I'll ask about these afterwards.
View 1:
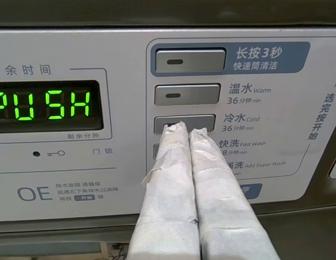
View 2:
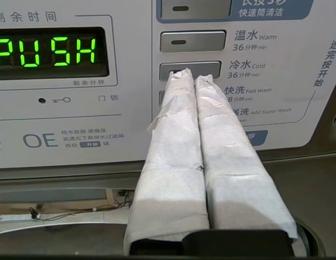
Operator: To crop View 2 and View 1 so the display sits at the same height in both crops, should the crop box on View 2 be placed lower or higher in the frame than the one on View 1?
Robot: Higher.
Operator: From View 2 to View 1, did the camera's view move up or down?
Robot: Up.
